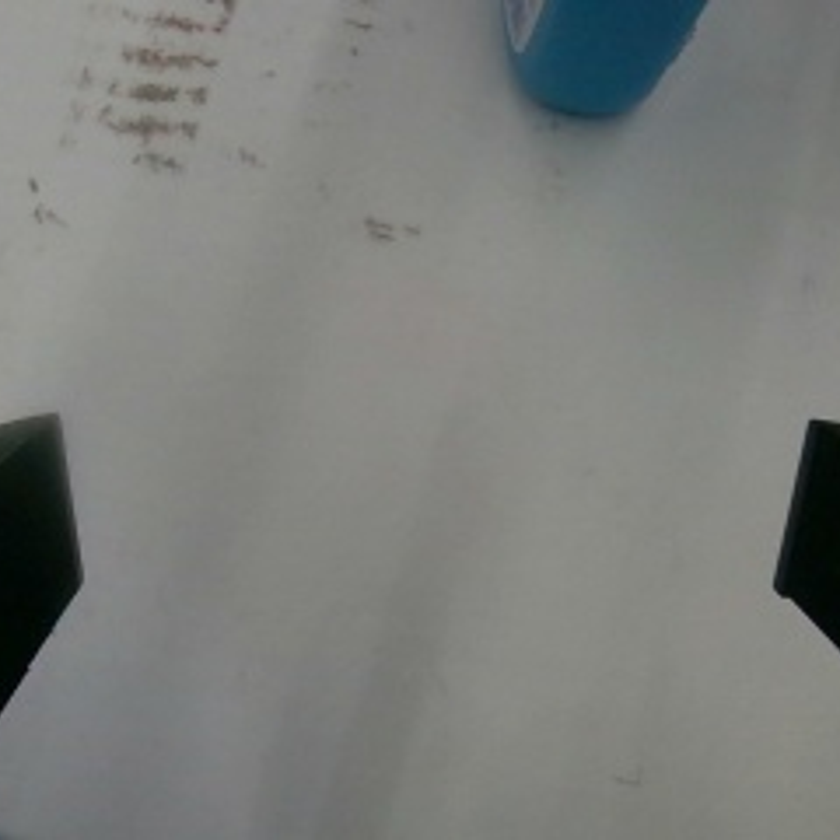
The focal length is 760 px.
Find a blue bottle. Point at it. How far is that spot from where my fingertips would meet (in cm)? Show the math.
Where the fingertips would meet: at (415, 470), depth ≈ 11.4 cm
Blue bottle: at (593, 47), depth ≈ 19.3 cm
Forward = object depth - fingertip depth = 19.3 - 11.4 = 7.9 cm
Right of the fingertips ≈ 5.2 cm
Down from the fingertips ≈ -10.3 cm
Total distance = sqrt(forward^2 + right^2 + down^2) = sqrt(7.9^2 + 5.2^2 + (-10.3)^2) = 14.0 cm
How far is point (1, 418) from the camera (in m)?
0.215
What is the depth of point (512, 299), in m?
0.218
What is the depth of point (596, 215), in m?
0.221
